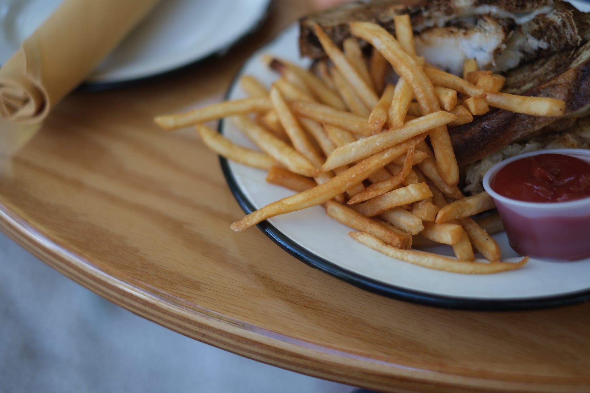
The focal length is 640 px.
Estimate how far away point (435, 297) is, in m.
0.238
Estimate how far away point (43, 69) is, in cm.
35.8
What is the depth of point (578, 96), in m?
0.272
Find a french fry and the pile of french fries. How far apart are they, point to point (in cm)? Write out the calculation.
French fry: pixel (320, 189), depth ≈ 27.6 cm
Pile of french fries: pixel (370, 145), depth ≈ 27.4 cm
Offset across the image ≈ 2.9 cm
Depth offset = 27.6 - 27.4 = 0.2 cm
Total distance = sqrt(offset across the image^2 + depth offset^2) = sqrt(2.9^2 + 0.2^2) = 2.9 cm
